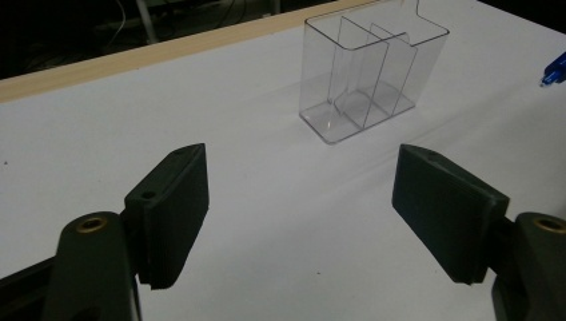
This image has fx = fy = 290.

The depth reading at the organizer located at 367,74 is 24 cm.
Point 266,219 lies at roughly 24 cm from the camera.
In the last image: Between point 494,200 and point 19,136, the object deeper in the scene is point 19,136.
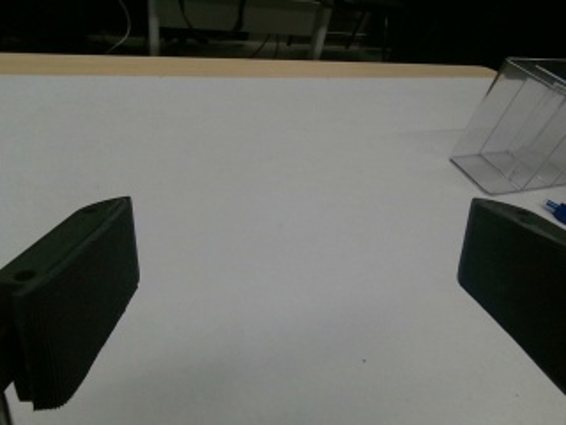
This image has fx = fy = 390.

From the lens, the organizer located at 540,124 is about 32 cm away.
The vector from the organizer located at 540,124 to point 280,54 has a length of 192 cm.
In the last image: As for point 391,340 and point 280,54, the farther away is point 280,54.
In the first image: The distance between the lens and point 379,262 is 21 cm.
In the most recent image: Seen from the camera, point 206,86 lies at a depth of 40 cm.
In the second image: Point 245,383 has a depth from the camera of 19 cm.
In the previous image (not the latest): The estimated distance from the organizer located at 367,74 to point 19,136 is 35 cm.
